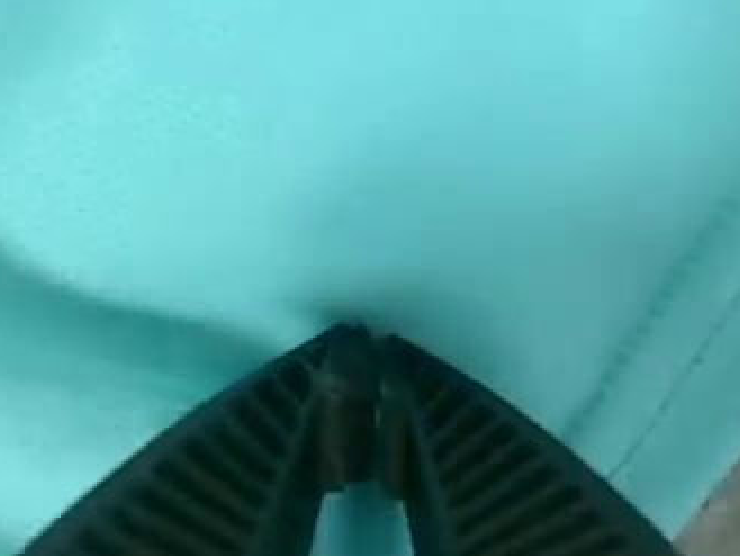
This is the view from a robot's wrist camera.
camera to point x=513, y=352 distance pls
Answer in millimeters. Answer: I'd say 121mm.
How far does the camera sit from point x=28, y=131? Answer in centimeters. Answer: Roughly 11.3cm from the viewpoint.
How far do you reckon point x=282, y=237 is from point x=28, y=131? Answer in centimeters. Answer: ~3.0cm
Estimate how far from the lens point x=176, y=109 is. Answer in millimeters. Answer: I'd estimate 112mm.
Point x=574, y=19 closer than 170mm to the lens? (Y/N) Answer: Y.
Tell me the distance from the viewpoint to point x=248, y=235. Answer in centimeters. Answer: Maybe 11.7cm.
